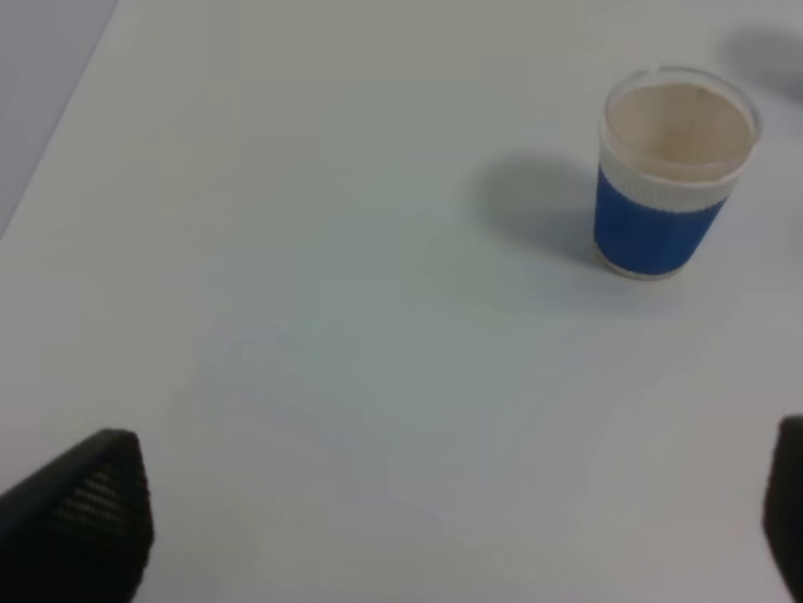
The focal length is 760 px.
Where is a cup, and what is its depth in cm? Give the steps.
Location: (681, 131)
Opposite edges: (651, 279), (692, 69)
Span in pixels = sqrt((692 - 651)^2 + (279 - 69)^2) = 214 px
Physical span ≈ 11.4 cm
Depth = focal length * physical span / span in pixels = 760 * 11.4 / 214 = 40.5 cm
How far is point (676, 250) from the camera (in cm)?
40.2
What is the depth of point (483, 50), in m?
0.56
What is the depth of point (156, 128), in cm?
52.8
